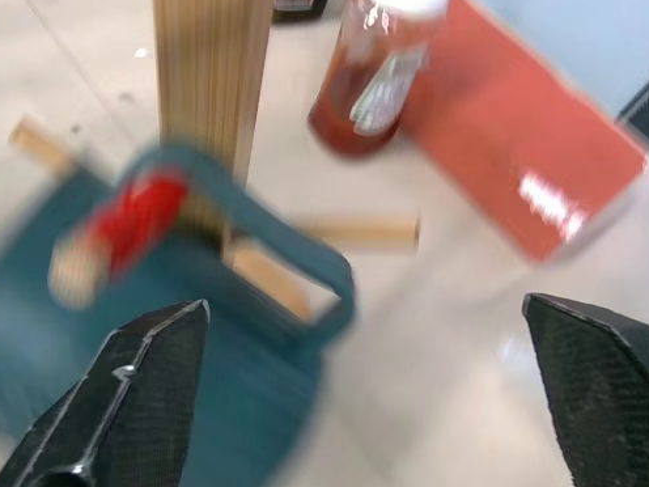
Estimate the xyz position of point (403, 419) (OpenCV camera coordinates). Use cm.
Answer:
(4.3, 9.6, 27.9)

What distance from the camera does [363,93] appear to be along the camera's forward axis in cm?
31.9

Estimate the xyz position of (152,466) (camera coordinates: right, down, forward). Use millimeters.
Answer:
(-24, 31, 71)

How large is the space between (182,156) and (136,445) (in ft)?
0.258

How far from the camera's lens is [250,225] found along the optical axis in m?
0.130

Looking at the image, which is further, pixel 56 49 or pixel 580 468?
pixel 56 49

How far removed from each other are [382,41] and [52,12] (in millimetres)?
253

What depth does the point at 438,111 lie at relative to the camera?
1.169 feet

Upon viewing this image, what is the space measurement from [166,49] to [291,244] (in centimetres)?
5.4

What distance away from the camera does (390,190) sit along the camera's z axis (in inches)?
14.25

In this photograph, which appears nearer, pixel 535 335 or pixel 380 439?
pixel 535 335

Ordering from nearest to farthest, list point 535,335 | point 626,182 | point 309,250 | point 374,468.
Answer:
point 535,335
point 309,250
point 374,468
point 626,182

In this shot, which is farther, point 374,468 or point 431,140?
point 431,140

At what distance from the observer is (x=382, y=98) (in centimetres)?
31.8

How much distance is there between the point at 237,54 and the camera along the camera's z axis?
0.370 ft

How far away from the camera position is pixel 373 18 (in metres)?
0.285

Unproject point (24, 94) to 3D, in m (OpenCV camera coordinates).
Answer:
(-0.196, -0.097, 0.332)

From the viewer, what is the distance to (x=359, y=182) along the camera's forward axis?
35.8 cm

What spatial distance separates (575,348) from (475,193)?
0.295m

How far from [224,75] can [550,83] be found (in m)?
0.312

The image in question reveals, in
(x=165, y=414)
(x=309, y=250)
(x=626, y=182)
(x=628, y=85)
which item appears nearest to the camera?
(x=165, y=414)

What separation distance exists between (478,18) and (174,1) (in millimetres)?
328

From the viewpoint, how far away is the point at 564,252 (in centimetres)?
36.7
